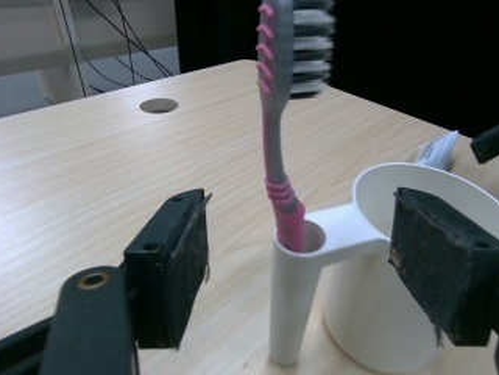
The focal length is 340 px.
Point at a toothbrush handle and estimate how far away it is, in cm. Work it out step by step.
Position in the image: (287, 205)
Opposite edges: (276, 218), (304, 212)
Span in the image = √((304 - 276)² + (218 - 212)²) = 29 px
Physical span ≈ 1.1 cm
Depth = focal length × physical span / span in the image = 340 × 1.1 / 29 = 12.9 cm
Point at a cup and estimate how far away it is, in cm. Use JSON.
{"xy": [376, 319], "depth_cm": 16.9}
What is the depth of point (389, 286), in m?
0.153
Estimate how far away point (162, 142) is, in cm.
37.7
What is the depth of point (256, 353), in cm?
19.7
